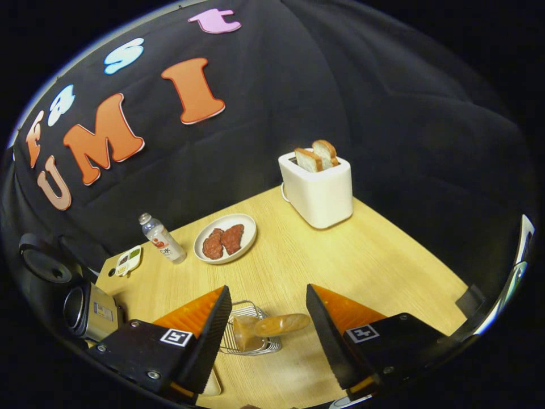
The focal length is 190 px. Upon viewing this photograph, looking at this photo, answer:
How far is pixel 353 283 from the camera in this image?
0.29m

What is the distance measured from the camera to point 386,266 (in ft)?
0.96

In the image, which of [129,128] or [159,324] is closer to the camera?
[159,324]

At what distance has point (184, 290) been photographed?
39.0cm

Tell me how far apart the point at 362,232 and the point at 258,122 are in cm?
53.9

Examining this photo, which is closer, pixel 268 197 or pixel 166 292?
pixel 166 292

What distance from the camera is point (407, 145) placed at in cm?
48.7

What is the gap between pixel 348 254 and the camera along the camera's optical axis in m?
0.36

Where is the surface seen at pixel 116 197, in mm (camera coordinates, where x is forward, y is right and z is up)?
(566, -671, 36)

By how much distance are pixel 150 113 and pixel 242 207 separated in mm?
548

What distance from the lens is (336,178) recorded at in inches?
14.36

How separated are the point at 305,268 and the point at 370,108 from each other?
675mm

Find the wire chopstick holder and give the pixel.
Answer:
(247, 335)

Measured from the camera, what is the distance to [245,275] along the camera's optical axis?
0.39 m

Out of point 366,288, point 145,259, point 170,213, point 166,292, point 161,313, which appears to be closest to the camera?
point 366,288

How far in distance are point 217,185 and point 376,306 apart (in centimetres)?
67.7

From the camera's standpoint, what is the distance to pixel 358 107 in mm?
577

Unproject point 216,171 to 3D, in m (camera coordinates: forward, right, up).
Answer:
(0.663, -0.215, 0.145)
